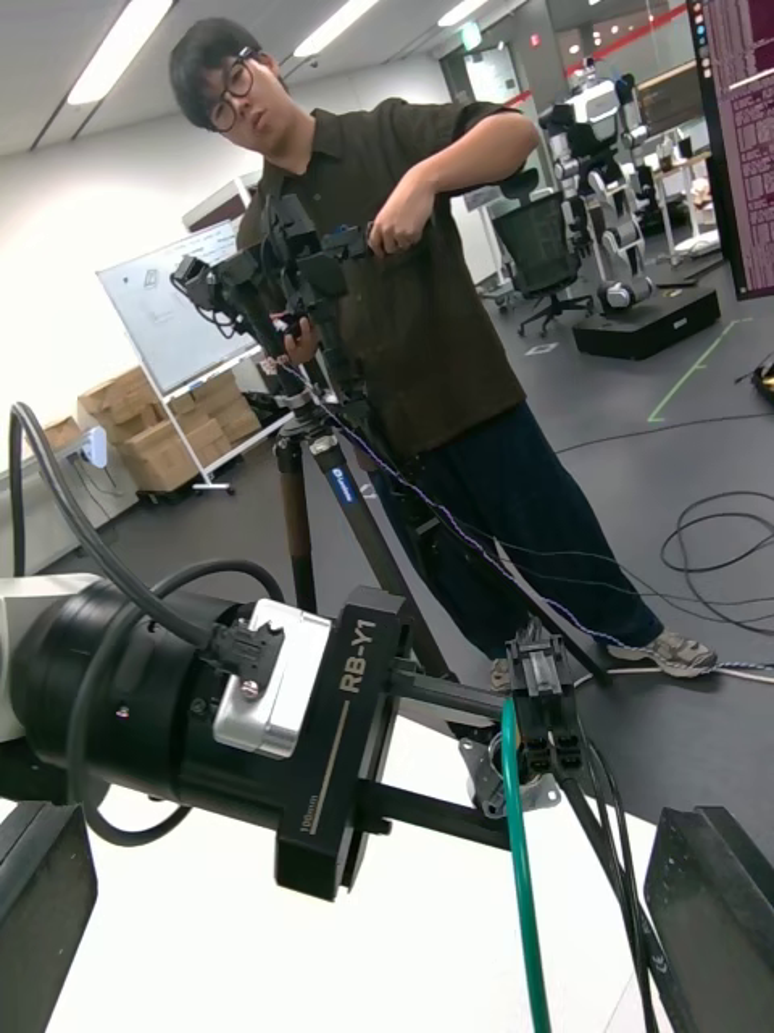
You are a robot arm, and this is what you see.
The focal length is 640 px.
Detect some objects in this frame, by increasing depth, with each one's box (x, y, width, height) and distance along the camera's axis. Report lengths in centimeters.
1. black tripod: [174, 199, 434, 484], 84.9 cm
2. eyeglasses: [210, 48, 50, 86], 101.8 cm
3. sneaker: [606, 629, 112, 49], 156.4 cm
4. sneaker: [490, 659, 20, 33], 181.0 cm
5. black platform: [572, 287, 149, 73], 350.5 cm
6. computer monitor: [637, 61, 66, 75], 424.4 cm
7. black office chair: [492, 169, 103, 168], 430.1 cm
8. whiteboard: [98, 223, 157, 172], 448.4 cm
9. cardboard box: [44, 416, 38, 34], 461.5 cm
10. cardboard box: [119, 437, 79, 55], 490.6 cm
11. cardboard box: [169, 394, 28, 22], 493.0 cm
12. cardboard box: [79, 366, 77, 57], 494.0 cm
13. cardboard box: [192, 371, 50, 37], 512.4 cm

